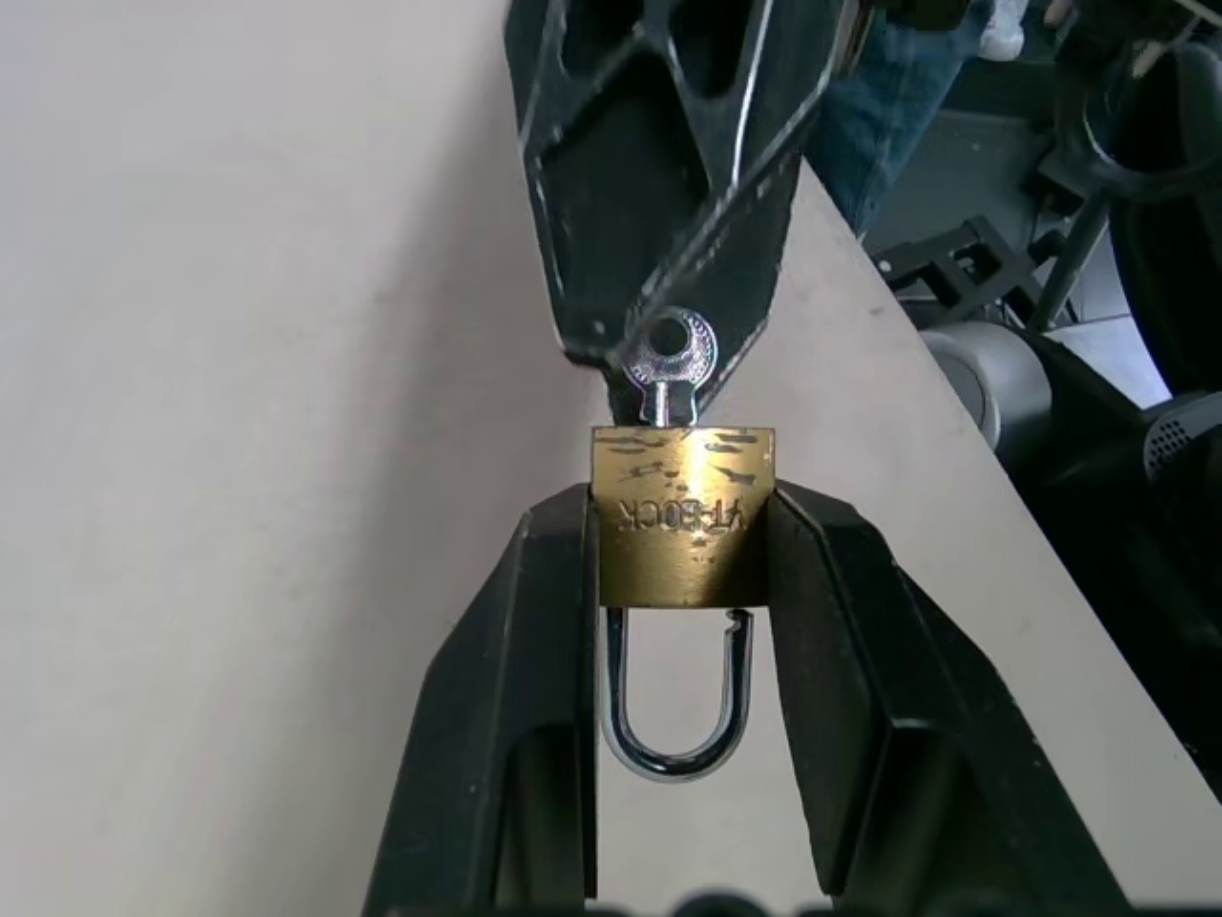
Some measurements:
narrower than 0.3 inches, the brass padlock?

nope

